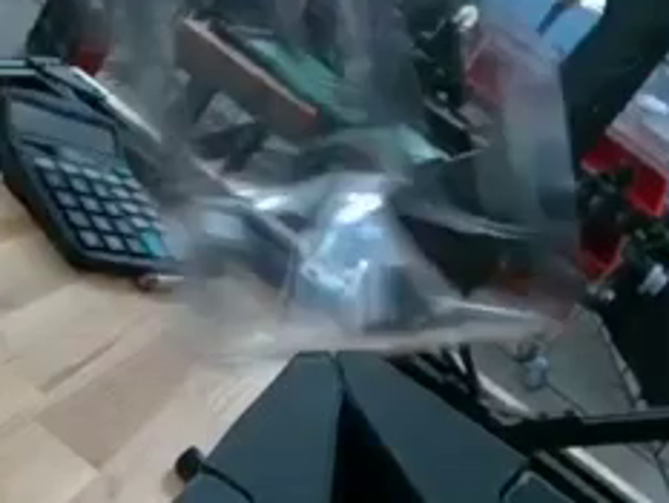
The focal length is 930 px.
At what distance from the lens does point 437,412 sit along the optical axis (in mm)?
88

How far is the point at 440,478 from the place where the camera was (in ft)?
0.243

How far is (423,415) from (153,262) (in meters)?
0.551

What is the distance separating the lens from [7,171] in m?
0.607

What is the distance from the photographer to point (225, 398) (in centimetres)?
54.9

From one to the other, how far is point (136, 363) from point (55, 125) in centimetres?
23.4

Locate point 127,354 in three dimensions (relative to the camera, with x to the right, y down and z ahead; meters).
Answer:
(-0.117, 0.058, 0.517)

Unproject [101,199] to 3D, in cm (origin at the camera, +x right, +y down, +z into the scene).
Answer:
(-16.2, -3.6, 63.3)

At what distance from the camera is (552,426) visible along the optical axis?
2.635 feet

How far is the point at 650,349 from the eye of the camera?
506.6 cm

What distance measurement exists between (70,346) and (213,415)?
9.1 centimetres

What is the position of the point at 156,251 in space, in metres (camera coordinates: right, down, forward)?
(-0.124, 0.000, 0.638)

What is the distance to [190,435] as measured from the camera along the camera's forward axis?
0.487 meters

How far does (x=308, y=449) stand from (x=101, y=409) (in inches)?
15.62

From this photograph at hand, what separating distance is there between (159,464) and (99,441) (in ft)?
0.108

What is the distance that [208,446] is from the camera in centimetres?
48.5

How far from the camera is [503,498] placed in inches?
2.78
